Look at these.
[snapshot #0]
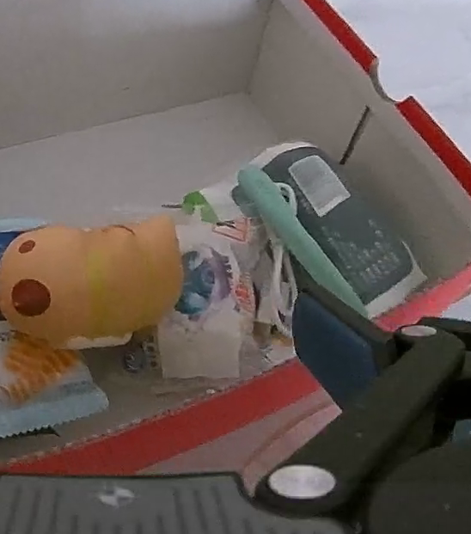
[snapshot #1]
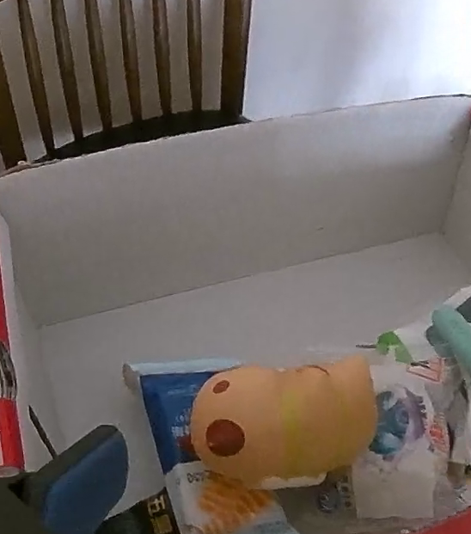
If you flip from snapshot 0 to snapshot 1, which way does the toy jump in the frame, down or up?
down
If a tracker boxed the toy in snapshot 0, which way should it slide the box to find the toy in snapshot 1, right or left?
right
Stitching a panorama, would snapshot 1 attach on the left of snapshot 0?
yes
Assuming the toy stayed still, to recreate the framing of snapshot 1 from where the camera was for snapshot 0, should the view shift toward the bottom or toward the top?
toward the top
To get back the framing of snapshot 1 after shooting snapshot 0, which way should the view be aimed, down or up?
up
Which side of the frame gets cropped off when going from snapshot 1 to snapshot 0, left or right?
left
